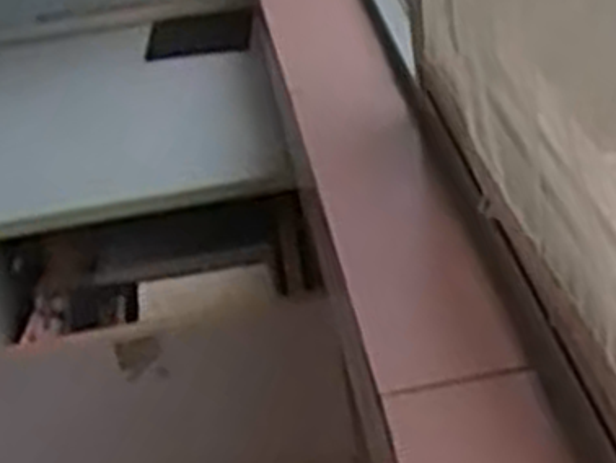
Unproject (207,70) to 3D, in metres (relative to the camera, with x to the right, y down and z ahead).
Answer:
(-0.135, -0.217, 1.762)

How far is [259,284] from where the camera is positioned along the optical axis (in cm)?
139.6

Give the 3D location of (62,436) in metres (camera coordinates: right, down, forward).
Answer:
(-0.245, 0.205, 1.335)

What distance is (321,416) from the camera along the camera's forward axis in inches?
61.37

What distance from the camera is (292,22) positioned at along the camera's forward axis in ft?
4.553

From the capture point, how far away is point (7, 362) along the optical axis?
4.170 ft

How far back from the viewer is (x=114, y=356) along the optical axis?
1286 millimetres

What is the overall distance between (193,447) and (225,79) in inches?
20.95

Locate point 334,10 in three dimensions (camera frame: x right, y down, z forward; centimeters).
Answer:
(2.9, -24.0, 140.8)

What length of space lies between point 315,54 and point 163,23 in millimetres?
438

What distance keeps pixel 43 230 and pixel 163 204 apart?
0.429 feet

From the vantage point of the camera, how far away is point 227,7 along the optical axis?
5.664 feet

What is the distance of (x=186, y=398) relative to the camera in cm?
142.4

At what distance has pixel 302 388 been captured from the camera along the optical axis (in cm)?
152.0

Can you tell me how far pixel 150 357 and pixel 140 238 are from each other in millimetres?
263

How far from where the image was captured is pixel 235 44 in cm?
176.2
